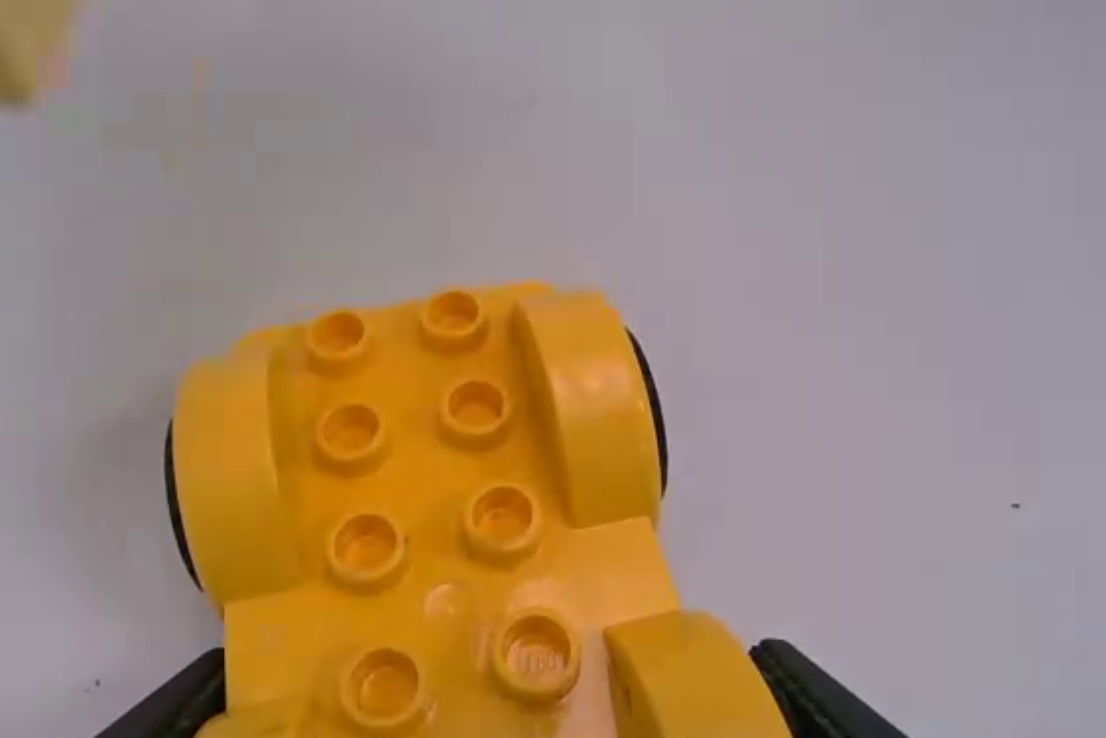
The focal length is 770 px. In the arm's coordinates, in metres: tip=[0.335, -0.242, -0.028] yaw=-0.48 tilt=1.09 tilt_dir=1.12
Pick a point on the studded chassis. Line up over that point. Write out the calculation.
Studded chassis: pixel (426, 552)
Where the gripper would land: (497, 689)
Gap right in the image ≈ -0.007 m
Gap up in the image ≈ 0.011 m
Image right, in the arm's axes = (cos(yaw), sin(yaw)) = (cos(-0.48), sin(-0.48)) = (0.887, -0.462)
Image up, in the arm's axes = (-sin(yaw), cos(yaw)) = (0.462, 0.887)
Move = gap right · image right + gap up · image up = -0.007 · (0.887, -0.462) + 0.011 · (0.462, 0.887) = (-0.001, 0.013) m
Goal = tip + move = (0.335, -0.242) + (-0.001, 0.013) = (0.334, -0.229) m
Distance to move = √((-0.001)² + 0.013²) = 0.013 m
Lined up before moving (within 0.02 m)? 0.013 < 0.02, so yes
